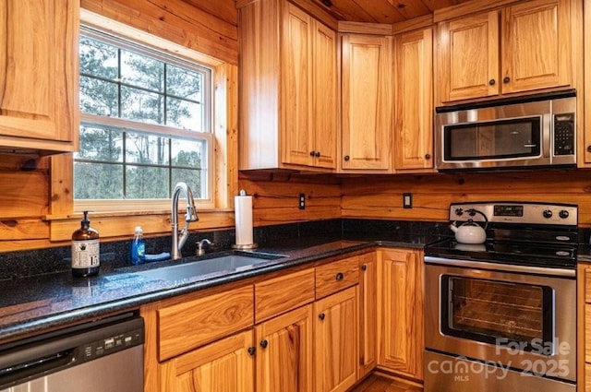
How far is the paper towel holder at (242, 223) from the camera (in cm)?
217.6
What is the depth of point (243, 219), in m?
2.176
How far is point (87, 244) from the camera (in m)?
1.422
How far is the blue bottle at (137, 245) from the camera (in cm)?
173.4
